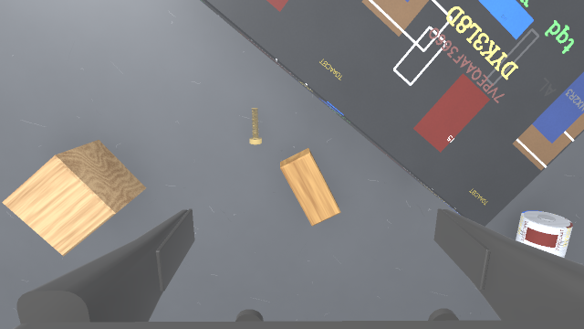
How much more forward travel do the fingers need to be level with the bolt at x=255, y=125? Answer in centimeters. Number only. 12.4
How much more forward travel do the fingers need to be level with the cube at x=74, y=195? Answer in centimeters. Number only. 7.9
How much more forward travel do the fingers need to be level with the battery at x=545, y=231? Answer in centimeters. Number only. 10.7
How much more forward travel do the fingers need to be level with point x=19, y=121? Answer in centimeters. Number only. 12.7
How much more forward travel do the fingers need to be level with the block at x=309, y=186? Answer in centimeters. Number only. 11.4
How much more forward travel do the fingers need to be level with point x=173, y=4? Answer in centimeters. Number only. 12.8
